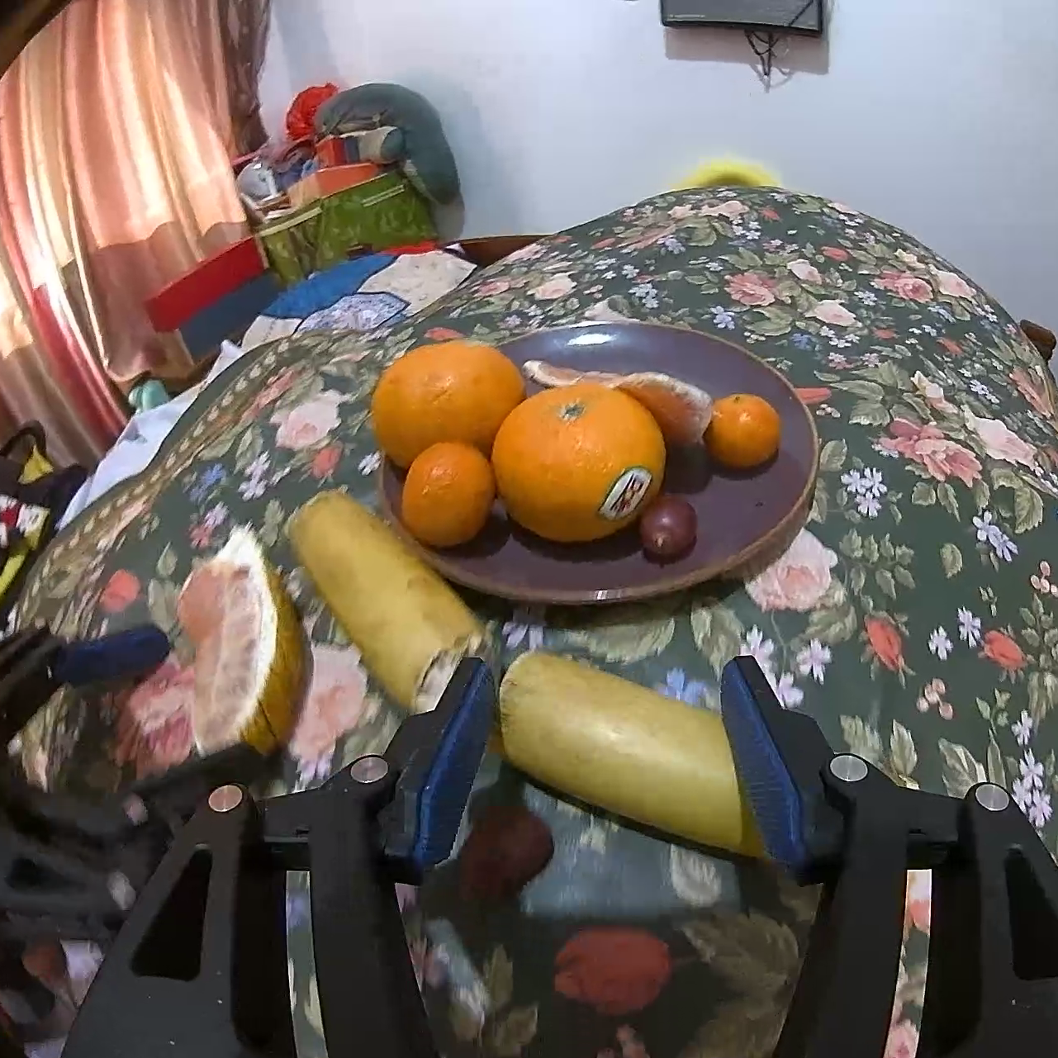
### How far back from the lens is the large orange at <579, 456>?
16.2 cm

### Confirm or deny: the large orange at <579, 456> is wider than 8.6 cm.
no

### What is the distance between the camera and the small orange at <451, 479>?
16.6 cm

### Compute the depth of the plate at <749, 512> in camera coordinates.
18.9 cm

